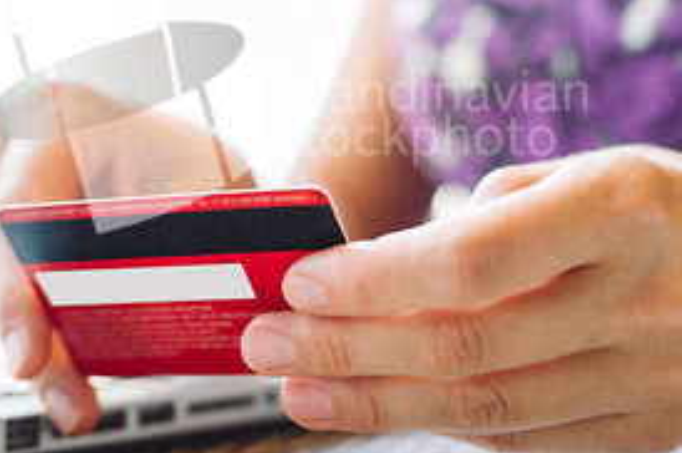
true width of the black magnetic stripe on card at pixel column 177, row 235 (m) = 0.01
bigger object the red credit card at pixel column 165, row 272 | the white stripe on card at pixel column 145, row 284 = red credit card
the white stripe on card at pixel column 145, row 284 depth value (m) = 0.48
